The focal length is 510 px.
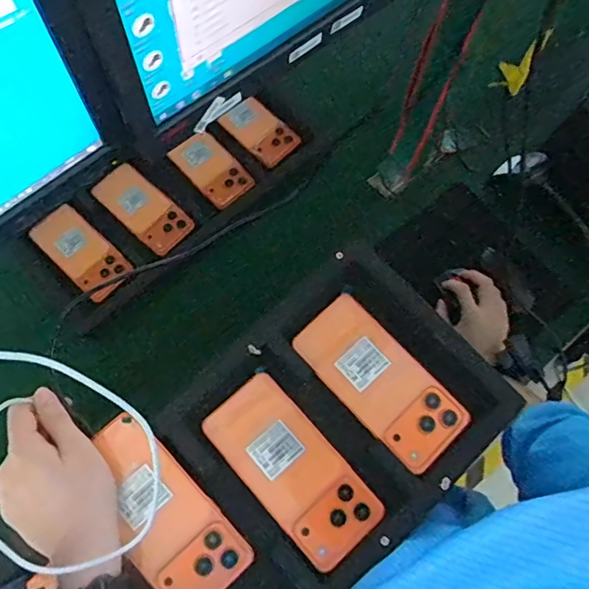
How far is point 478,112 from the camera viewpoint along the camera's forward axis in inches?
27.49

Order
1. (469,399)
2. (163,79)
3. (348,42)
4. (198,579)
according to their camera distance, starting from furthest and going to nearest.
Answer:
(348,42) → (469,399) → (198,579) → (163,79)

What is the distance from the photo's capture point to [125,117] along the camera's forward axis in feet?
1.023

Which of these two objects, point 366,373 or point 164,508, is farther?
point 366,373

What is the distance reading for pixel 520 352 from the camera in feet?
2.122

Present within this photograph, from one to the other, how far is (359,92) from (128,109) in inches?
20.03

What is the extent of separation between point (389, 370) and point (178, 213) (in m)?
0.449

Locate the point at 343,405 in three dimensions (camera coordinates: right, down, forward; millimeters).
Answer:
(44, 99, 460)

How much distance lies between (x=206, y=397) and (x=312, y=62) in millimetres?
536

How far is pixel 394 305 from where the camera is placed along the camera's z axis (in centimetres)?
48.3

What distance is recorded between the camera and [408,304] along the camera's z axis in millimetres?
482

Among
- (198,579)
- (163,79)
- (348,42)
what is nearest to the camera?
(163,79)

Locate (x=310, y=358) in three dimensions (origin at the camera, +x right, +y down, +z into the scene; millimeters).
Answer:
(14, 58, 467)

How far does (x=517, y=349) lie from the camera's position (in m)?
0.649

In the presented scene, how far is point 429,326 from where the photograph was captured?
1.562 feet

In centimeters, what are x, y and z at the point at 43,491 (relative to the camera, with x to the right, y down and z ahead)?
(-17.9, 14.1, 36.7)

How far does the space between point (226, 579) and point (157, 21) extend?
0.401 meters

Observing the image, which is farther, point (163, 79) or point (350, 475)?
point (350, 475)

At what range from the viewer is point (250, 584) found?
418 mm

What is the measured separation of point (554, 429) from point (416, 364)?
0.177m

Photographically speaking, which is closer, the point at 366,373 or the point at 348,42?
the point at 366,373

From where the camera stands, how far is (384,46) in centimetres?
67.4

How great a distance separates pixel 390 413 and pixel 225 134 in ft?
1.785
